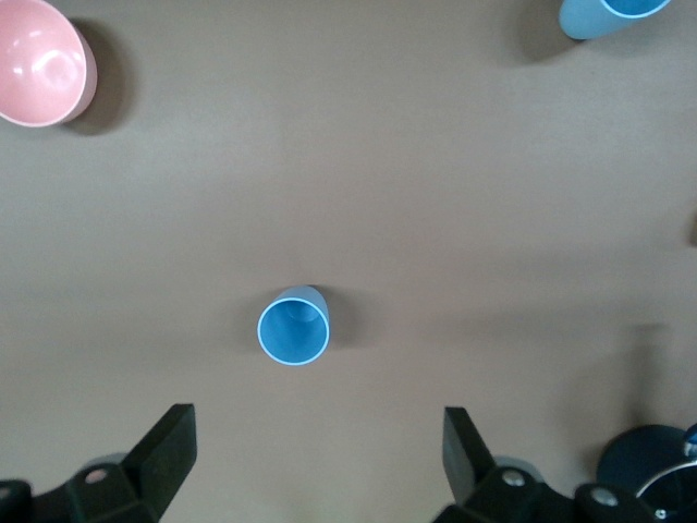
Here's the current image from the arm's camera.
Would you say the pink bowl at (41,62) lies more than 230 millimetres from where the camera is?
Yes
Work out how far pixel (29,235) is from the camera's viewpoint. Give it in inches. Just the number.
22.0
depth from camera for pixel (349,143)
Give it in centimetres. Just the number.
51.9
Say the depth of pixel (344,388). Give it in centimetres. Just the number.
58.4
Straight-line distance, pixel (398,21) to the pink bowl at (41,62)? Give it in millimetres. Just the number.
433
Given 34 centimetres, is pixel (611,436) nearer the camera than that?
No
